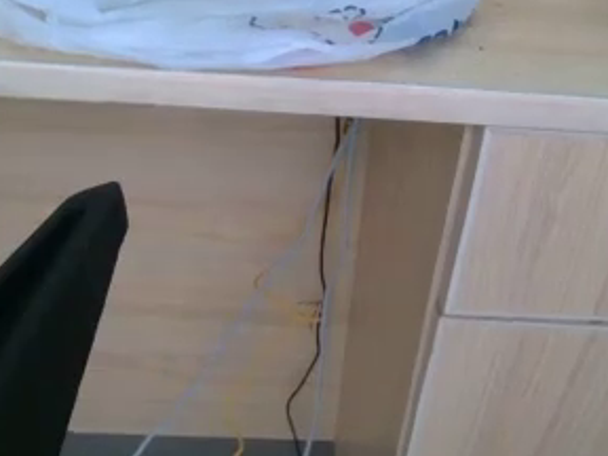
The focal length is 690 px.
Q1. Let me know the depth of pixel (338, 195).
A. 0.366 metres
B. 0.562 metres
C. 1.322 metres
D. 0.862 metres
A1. D

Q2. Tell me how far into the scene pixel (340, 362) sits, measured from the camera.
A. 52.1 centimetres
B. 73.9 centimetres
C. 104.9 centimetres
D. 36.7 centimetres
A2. C

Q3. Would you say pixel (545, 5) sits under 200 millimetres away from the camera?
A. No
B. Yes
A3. A

